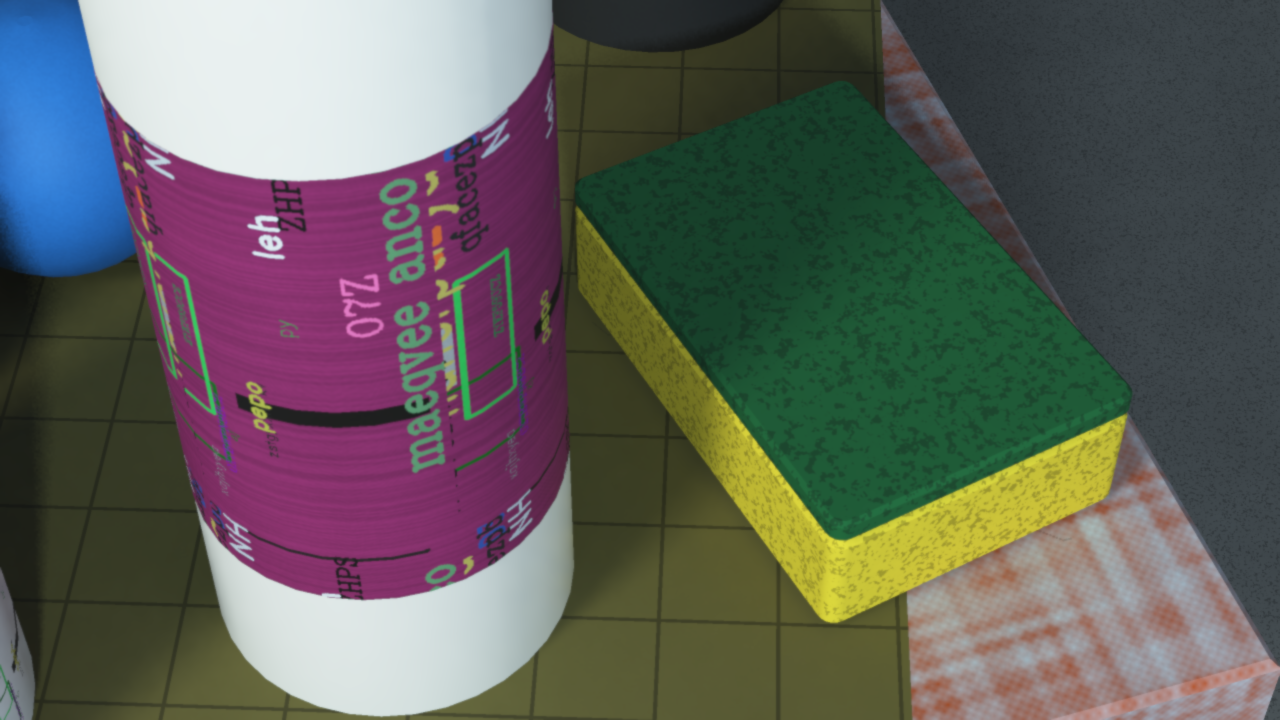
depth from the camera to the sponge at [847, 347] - 49 cm
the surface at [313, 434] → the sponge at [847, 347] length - 13 cm
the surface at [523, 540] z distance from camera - 45 cm
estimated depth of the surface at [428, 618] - 45 cm
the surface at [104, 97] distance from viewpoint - 37 cm
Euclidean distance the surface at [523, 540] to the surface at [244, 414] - 7 cm
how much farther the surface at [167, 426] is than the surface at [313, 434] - 12 cm
